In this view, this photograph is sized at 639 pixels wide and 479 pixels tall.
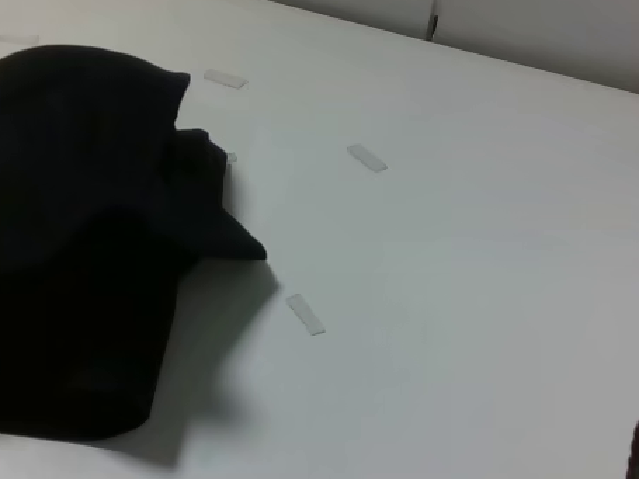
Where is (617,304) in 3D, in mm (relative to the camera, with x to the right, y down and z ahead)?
(177, 39, 523)

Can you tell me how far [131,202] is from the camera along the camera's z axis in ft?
1.458

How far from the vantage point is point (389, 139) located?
0.614 metres

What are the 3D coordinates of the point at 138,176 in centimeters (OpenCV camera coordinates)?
(-9.7, -3.4, 45.5)

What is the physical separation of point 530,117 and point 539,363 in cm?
23.0

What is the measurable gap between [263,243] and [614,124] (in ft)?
0.960

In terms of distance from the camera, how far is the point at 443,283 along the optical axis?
52.0 centimetres

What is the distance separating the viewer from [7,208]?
0.416m

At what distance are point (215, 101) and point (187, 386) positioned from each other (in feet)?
0.826

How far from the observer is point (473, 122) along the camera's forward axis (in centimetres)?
63.7

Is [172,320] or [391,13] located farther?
[391,13]

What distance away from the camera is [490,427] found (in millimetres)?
450

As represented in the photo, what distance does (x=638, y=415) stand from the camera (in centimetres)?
46.6

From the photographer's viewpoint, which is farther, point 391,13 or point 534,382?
point 391,13

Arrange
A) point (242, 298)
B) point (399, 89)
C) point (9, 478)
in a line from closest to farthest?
point (9, 478) < point (242, 298) < point (399, 89)

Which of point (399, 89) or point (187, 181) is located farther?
point (399, 89)

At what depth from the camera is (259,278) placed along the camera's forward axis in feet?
1.660

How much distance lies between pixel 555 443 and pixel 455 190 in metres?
0.195

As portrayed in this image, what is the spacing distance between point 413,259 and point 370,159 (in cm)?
9.6

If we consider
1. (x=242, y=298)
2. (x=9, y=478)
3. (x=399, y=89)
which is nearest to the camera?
(x=9, y=478)

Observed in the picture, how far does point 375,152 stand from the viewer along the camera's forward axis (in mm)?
602

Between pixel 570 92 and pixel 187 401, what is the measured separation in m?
0.402

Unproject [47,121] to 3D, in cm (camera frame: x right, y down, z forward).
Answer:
(-14.2, -6.1, 44.3)
